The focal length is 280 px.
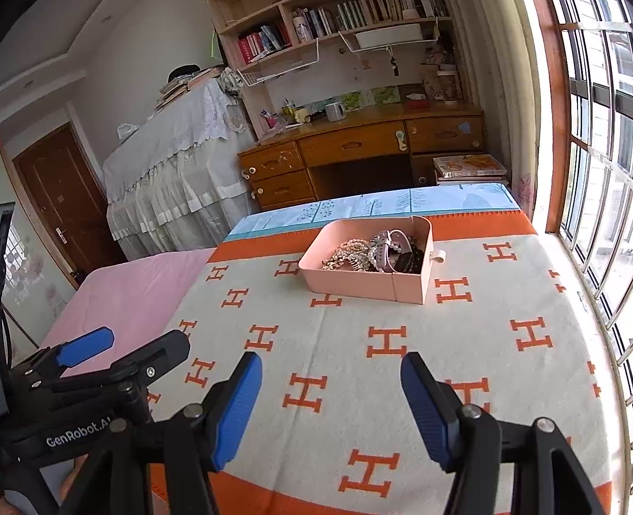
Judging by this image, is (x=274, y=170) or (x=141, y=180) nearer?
(x=274, y=170)

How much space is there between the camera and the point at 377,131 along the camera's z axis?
3.470ft

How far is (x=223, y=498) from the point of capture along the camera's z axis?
18.9 cm

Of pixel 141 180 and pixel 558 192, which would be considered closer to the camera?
pixel 558 192

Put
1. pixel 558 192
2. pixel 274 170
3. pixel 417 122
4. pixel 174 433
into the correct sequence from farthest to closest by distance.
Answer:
pixel 274 170, pixel 417 122, pixel 558 192, pixel 174 433

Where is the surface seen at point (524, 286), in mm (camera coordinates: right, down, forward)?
(267, 30, 277)

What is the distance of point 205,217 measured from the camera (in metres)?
1.51

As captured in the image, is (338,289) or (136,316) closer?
(338,289)

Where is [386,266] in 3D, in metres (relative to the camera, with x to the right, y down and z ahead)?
(0.090, 0.010, 0.342)

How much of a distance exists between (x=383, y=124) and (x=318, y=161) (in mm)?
354

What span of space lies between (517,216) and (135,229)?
7.491 feet

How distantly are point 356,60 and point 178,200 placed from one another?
4.383ft

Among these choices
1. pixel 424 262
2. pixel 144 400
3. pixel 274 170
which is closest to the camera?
pixel 144 400

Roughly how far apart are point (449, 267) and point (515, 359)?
166 millimetres

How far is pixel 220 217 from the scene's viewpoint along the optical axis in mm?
1497

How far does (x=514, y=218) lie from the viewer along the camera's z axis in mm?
382

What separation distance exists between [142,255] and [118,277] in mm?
977

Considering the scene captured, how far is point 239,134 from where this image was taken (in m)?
1.43

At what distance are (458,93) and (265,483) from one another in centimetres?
146.5

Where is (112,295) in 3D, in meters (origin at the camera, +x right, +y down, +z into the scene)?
(-0.959, 0.149, 1.011)

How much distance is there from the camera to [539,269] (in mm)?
285

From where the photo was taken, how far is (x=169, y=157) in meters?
1.44

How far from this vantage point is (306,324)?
0.35 m
